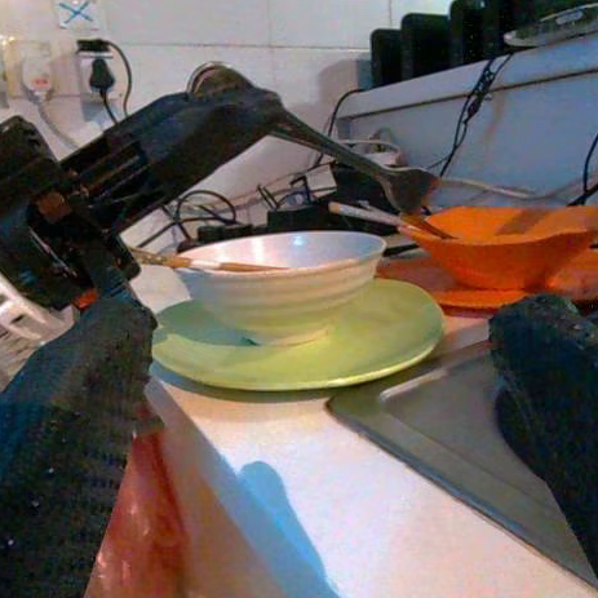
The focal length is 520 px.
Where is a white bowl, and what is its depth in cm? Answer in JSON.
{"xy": [289, 306], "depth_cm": 32.9}
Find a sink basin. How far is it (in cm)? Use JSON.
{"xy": [435, 413], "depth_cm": 27.0}
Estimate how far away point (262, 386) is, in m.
0.290
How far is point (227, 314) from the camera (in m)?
0.342
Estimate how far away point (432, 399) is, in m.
0.285
